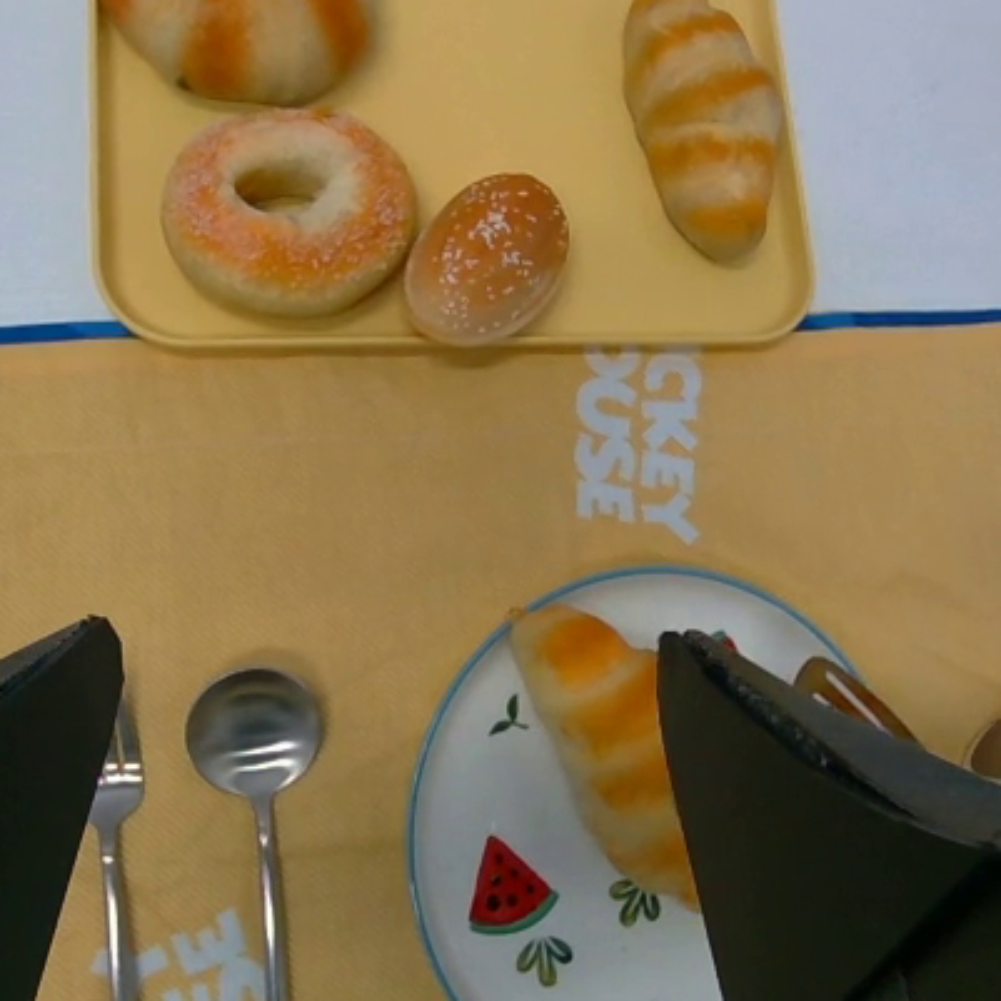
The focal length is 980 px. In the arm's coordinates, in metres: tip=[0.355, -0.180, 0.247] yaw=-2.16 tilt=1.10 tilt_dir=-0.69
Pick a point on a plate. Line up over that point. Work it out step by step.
Plate: at (595, 997)
Going straight down, the gripper lands at: (298, 698)
Error right in the picture ≈ 0.116 m
Error up in the picture ≈ -0.109 m
Picture right, in the arm's axes = (cos(yaw), sin(yaw)) = (cos(-2.16), sin(-2.16)) = (-0.556, -0.831)
Picture up, in the arm's axes = (-sin(yaw), cos(yaw)) = (0.831, -0.556)
Move = error right * picture right + error up * picture up = 0.116 * (-0.556, -0.831) + (-0.109) * (0.831, -0.556) = (-0.155, -0.036) m
Goal = tip + move = (0.355, -0.180) + (-0.155, -0.036) = (0.200, -0.216) m
Distance to move = sqrt((-0.155)^2 + (-0.036)^2) = 0.159 m
Lined up before the move (within 0.02 m)? 0.159 >= 0.02, so no
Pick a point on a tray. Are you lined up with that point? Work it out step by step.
Tray: at (490, 73)
Going straight down, the gripper lands at: (298, 698)
Error right in the picture ≈ 0.073 m
Error up in the picture ≈ 0.274 m
Picture right, in the arm's axes = (cos(yaw), sin(yaw)) = (cos(-2.16), sin(-2.16)) = (-0.556, -0.831)
Picture up, in the arm's axes = (-sin(yaw), cos(yaw)) = (0.831, -0.556)
Move = error right * picture right + error up * picture up = 0.073 * (-0.556, -0.831) + 0.274 * (0.831, -0.556) = (0.187, -0.213) m
Goal = tip + move = (0.355, -0.180) + (0.187, -0.213) = (0.542, -0.393) m
Distance to move = sqrt(0.187^2 + (-0.213)^2) = 0.283 m
Lined up (within 0.02 m)? 0.283 >= 0.02, so no
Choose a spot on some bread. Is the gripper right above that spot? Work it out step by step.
Bread: at (702, 98)
Going straight down, the gripper lands at: (298, 698)
Error right in the picture ≈ 0.158 m
Error up in the picture ≈ 0.252 m
Picture right, in the arm's axes = (cos(yaw), sin(yaw)) = (cos(-2.16), sin(-2.16)) = (-0.556, -0.831)
Picture up, in the arm's axes = (-sin(yaw), cos(yaw)) = (0.831, -0.556)
Move = error right * picture right + error up * picture up = 0.158 * (-0.556, -0.831) + 0.252 * (0.831, -0.556) = (0.122, -0.271) m
Goal = tip + move = (0.355, -0.180) + (0.122, -0.271) = (0.477, -0.451) m
Distance to move = sqrt(0.122^2 + (-0.271)^2) = 0.297 m
Lined up (within 0.02 m)? 0.297 >= 0.02, so no
